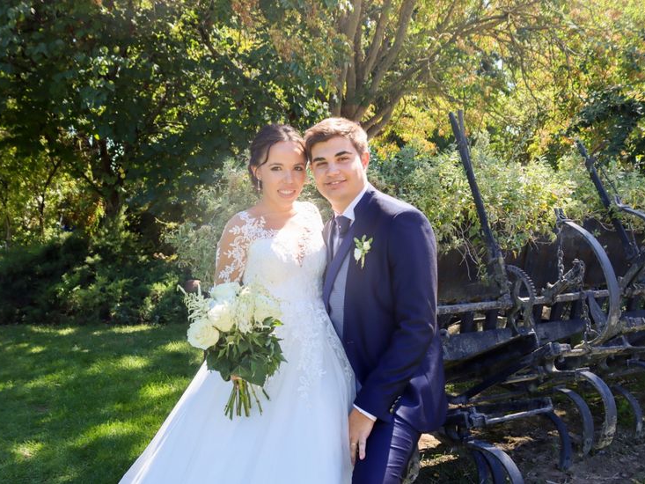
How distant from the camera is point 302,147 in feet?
8.60

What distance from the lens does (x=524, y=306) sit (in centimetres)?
296

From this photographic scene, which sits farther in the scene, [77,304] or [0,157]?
[0,157]

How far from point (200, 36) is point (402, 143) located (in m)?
9.75

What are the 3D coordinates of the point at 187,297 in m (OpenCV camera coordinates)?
(-0.52, 0.22, 2.08)

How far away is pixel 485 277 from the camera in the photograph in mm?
3219

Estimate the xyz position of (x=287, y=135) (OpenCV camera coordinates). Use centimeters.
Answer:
(-17, -51, 260)

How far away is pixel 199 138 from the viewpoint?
7.24 m

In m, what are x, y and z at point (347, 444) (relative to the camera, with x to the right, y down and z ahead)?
(0.10, 0.83, 2.23)

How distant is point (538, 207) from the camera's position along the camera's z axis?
3.33 metres

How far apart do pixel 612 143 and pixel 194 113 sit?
225 inches

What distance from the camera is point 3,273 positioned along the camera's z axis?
8637mm

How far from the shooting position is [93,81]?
6.34 metres

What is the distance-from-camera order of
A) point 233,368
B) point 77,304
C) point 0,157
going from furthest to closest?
point 0,157
point 77,304
point 233,368

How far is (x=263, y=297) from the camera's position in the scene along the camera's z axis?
81.6 inches

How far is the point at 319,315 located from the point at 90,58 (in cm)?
548

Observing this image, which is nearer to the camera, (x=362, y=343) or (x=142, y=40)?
(x=362, y=343)

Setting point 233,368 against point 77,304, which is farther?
point 77,304

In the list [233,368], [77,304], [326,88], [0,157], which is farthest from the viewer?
[0,157]

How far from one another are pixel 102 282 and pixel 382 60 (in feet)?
19.3

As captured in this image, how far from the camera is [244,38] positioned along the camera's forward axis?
791 cm

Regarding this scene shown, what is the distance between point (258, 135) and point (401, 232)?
99 centimetres

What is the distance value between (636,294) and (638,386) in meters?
2.35
